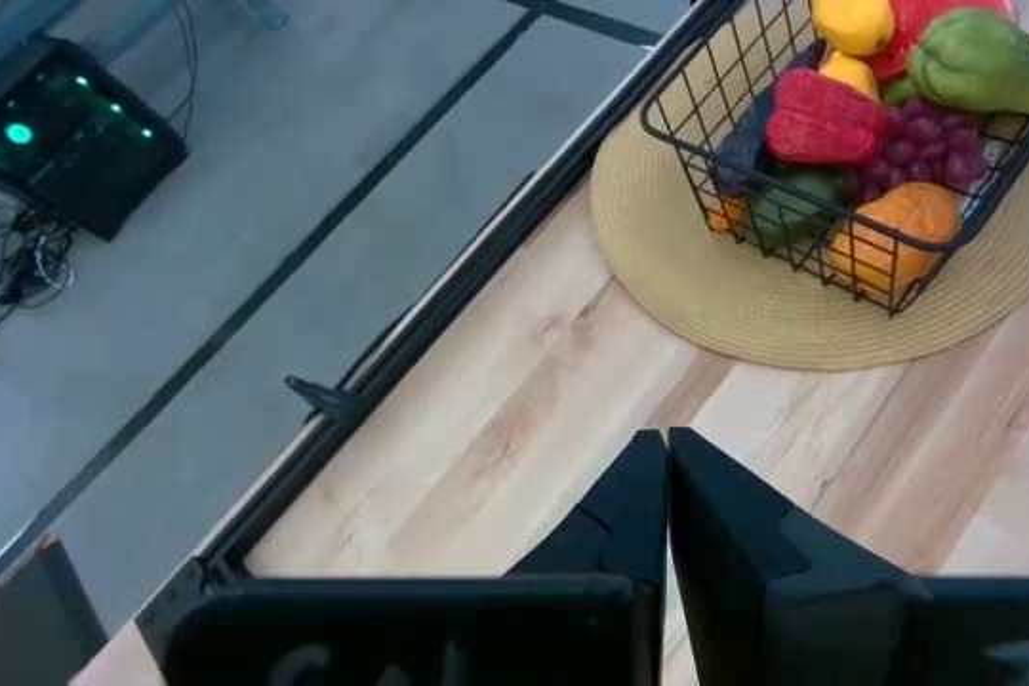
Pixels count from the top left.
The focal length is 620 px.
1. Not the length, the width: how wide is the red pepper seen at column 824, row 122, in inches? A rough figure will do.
3 inches
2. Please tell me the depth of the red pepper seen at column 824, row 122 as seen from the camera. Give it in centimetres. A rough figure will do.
41 centimetres
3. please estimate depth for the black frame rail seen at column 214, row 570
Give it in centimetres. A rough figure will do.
47 centimetres
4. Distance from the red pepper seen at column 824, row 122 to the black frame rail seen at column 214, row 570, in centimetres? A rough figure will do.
55 centimetres
